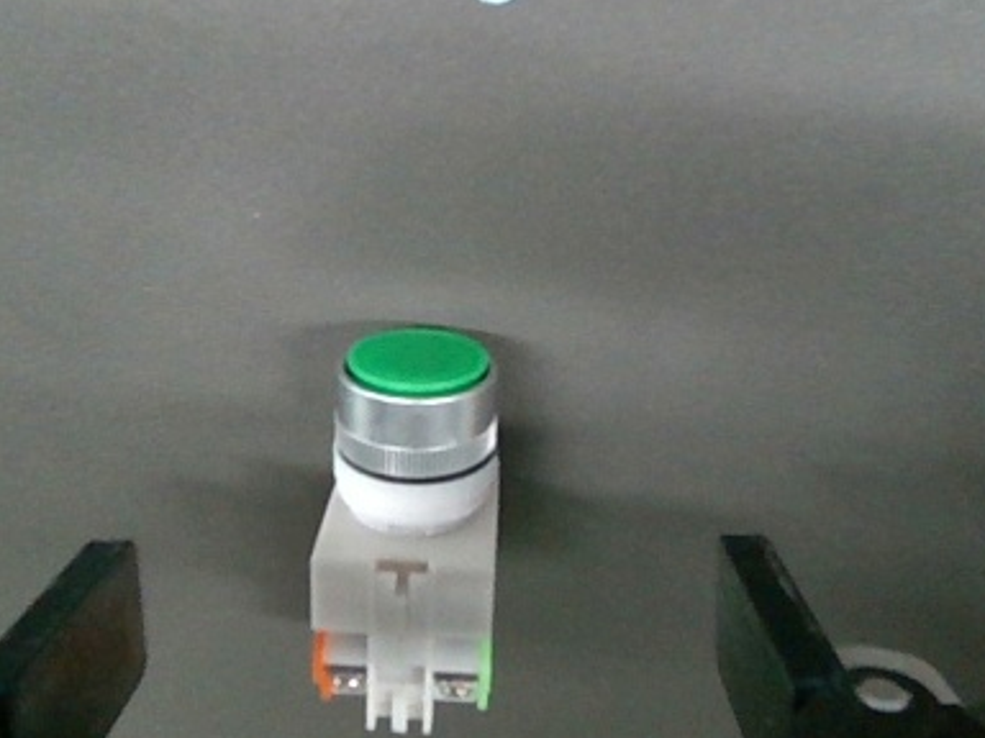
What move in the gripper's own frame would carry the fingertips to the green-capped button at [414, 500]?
left: 0.3 centimeters, up: 1.8 centimeters, back: 0.1 centimeters
